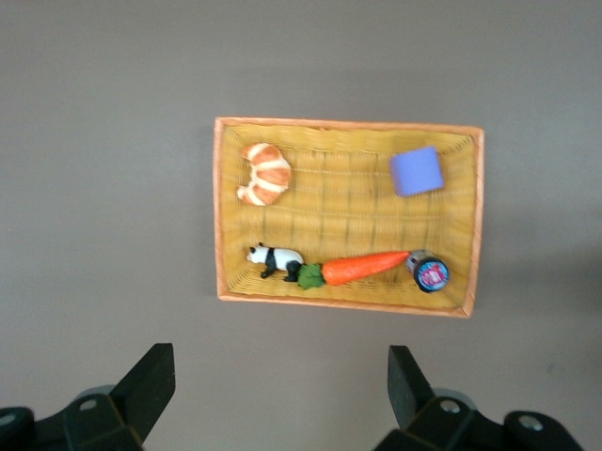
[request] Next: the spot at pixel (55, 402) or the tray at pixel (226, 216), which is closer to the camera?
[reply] Looks like the tray at pixel (226, 216).
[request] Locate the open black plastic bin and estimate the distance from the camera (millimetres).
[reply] I can't find the open black plastic bin in this picture.
